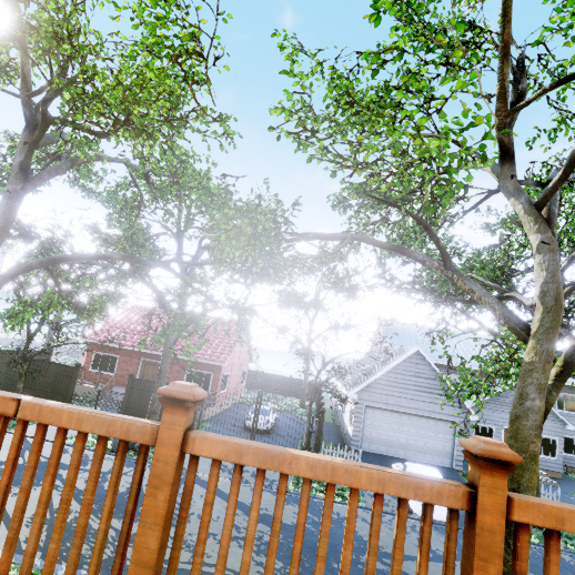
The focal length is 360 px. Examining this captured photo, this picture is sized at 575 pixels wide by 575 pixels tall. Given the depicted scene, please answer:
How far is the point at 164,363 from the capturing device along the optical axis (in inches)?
663

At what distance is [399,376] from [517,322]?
1474cm

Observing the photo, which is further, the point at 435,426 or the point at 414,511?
the point at 435,426

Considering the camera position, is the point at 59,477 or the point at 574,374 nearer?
the point at 59,477

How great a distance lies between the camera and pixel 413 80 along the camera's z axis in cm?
463

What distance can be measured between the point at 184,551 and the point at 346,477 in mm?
10178

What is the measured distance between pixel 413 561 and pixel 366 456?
341 inches

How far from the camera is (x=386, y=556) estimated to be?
403 inches

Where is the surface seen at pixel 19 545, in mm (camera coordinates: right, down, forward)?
(-6146, 5934, 8087)

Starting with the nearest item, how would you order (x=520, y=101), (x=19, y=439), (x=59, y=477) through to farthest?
1. (x=19, y=439)
2. (x=520, y=101)
3. (x=59, y=477)

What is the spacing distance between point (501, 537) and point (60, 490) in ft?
44.7

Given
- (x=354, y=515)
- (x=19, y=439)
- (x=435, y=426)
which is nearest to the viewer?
(x=354, y=515)

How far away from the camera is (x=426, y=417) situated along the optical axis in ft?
64.4

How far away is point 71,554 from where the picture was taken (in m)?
1.24

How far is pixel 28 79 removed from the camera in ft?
30.8

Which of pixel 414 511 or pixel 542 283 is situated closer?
pixel 542 283

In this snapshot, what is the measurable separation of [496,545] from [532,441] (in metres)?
5.61

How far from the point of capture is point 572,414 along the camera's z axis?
2615 cm

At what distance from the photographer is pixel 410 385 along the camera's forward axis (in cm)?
1994

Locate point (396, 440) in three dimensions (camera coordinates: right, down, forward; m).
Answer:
(6.07, 8.49, 19.55)

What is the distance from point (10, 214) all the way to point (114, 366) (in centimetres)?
1912

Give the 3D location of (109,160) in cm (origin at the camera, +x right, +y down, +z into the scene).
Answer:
(-579, -411, 1164)

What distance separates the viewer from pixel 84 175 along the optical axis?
25.7 feet
